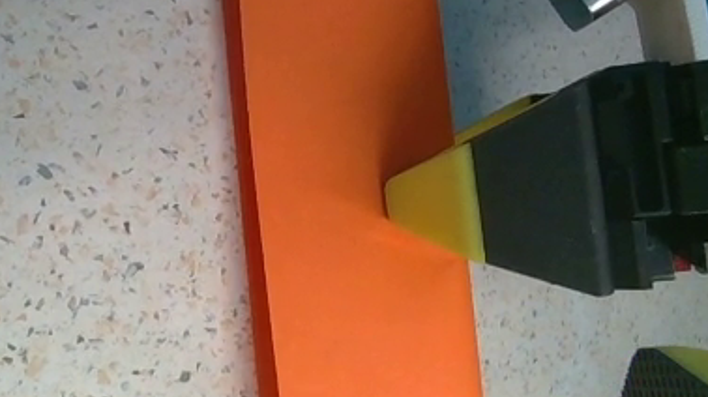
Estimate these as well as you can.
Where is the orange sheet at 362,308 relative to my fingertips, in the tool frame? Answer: 2.9 centimetres right, 9.5 centimetres down, 11.8 centimetres forward
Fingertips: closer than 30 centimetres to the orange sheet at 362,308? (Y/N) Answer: Y
